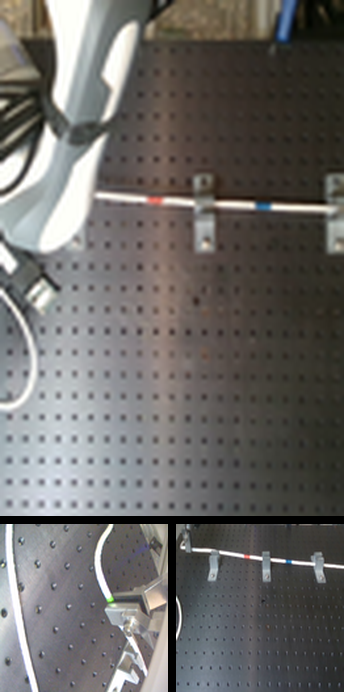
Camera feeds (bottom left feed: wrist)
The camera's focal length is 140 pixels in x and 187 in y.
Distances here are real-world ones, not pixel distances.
distance pixel 113,581 to pixel 19,674: 15.2 centimetres.
pixel 113,581 depth: 19.6 centimetres.
depth reading for pixel 16,588: 11.4 centimetres.
distance camera to pixel 97,628: 17.7 centimetres.
range to pixel 19,674: 11.7 centimetres.
